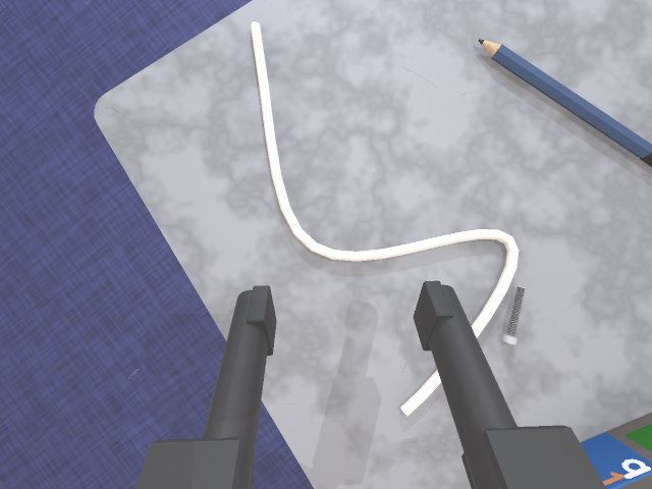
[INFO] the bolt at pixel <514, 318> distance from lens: 181 millimetres
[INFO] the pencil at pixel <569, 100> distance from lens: 182 millimetres
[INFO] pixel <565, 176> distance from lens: 188 millimetres
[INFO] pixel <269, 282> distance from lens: 192 millimetres
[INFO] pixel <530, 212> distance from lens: 188 millimetres
